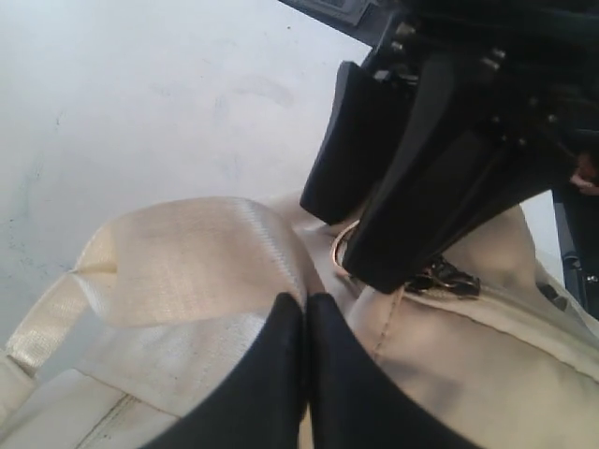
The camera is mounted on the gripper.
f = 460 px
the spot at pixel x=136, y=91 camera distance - 42.4 cm.
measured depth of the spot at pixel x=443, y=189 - 13.6 cm.
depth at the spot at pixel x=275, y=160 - 43.3 cm.
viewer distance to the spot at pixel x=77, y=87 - 40.5 cm.
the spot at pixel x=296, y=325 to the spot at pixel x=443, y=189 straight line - 6.5 cm.
